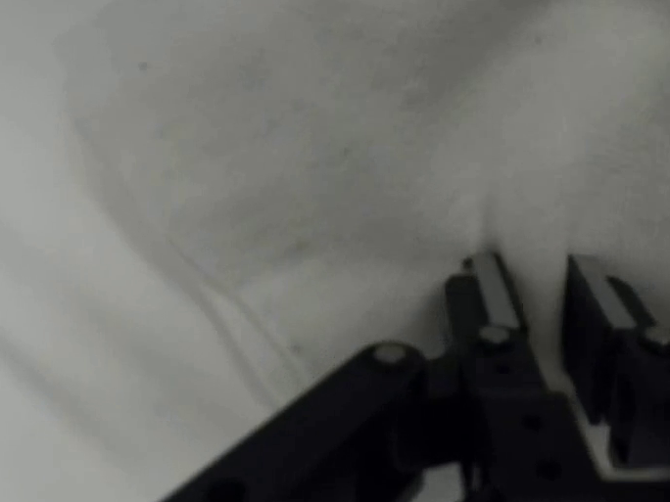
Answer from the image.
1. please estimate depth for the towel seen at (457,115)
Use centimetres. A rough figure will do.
Roughly 16 cm.
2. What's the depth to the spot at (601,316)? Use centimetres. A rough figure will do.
It's roughly 13 cm from the lens.
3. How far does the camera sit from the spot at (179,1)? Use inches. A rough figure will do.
I'd say 7 in.
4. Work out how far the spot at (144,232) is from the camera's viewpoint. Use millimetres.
185 mm from the camera.
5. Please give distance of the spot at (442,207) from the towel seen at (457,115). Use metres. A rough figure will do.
Close to 0.02 m.
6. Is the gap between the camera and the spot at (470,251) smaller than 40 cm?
yes
